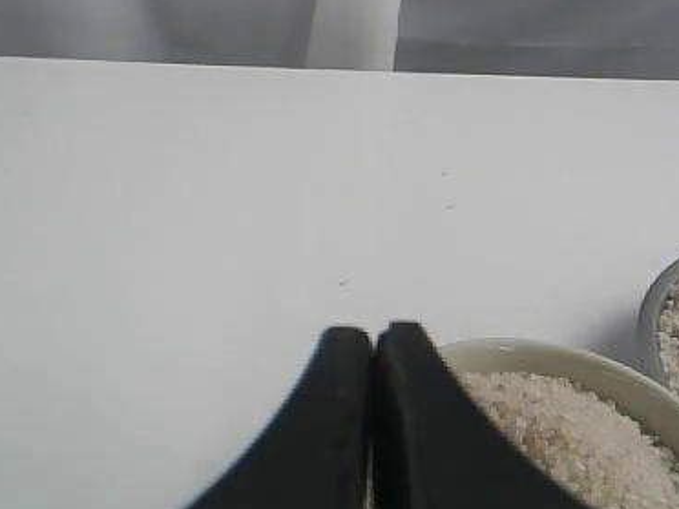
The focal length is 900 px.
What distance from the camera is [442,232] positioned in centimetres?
48.3

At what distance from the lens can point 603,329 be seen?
1.391 feet

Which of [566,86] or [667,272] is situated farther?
[566,86]

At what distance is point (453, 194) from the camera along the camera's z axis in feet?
1.69

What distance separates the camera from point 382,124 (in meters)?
0.58

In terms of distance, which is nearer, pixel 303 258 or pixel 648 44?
pixel 303 258

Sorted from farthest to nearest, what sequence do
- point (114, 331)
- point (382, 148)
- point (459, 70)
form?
point (459, 70) → point (382, 148) → point (114, 331)

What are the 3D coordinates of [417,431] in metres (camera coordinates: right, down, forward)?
(0.008, 0.017, 0.090)

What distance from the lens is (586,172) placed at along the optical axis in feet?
1.79

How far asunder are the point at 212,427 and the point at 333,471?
298 mm

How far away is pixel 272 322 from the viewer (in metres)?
0.42

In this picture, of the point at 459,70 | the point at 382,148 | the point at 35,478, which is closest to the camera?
the point at 35,478

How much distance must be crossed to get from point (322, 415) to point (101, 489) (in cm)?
27.8

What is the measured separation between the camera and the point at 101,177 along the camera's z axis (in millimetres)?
517

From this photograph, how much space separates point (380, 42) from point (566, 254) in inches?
11.07

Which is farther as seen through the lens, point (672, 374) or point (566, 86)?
point (566, 86)

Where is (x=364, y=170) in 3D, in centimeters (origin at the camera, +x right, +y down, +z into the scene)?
(1.5, -5.0, 53.2)

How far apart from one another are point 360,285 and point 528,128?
0.694ft

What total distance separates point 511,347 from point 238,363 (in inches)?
4.78

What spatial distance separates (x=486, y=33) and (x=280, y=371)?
0.46 meters

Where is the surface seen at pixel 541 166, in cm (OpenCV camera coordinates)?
(12.5, -5.4, 54.9)

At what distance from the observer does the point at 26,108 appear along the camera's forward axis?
583mm

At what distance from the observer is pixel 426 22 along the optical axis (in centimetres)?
73.9
